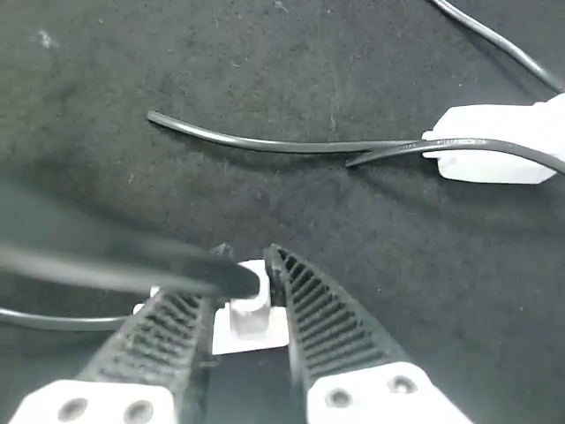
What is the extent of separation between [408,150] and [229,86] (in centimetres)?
8.8

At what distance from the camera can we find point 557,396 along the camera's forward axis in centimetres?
15.3

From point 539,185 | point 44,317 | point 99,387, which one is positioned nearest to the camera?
point 99,387

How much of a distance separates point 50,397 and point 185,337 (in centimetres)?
2.7

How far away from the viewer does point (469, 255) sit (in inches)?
6.69

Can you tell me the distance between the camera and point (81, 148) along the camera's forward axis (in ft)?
0.586

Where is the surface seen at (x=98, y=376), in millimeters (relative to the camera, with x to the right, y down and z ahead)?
(-36, 34, 80)

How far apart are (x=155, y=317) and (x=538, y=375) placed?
0.148 meters

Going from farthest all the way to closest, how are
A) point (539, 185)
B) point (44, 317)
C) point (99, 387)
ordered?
1. point (539, 185)
2. point (44, 317)
3. point (99, 387)

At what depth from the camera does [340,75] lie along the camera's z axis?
7.77 inches

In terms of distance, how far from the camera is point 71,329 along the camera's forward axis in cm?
15.3

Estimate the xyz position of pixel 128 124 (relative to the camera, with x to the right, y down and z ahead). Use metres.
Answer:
(-0.068, -0.037, 0.183)

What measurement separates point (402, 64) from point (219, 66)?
9.1 cm

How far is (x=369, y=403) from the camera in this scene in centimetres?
7.4

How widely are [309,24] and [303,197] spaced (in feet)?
0.312

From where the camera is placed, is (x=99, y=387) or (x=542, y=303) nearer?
(x=99, y=387)

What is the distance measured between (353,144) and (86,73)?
0.131 m

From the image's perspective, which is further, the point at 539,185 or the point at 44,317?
the point at 539,185

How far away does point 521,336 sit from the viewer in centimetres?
16.0

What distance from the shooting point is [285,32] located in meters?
0.205

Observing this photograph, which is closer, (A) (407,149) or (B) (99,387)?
(B) (99,387)

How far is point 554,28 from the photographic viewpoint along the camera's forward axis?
0.214 meters

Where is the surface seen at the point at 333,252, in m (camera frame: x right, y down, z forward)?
(0.023, 0.019, 0.168)
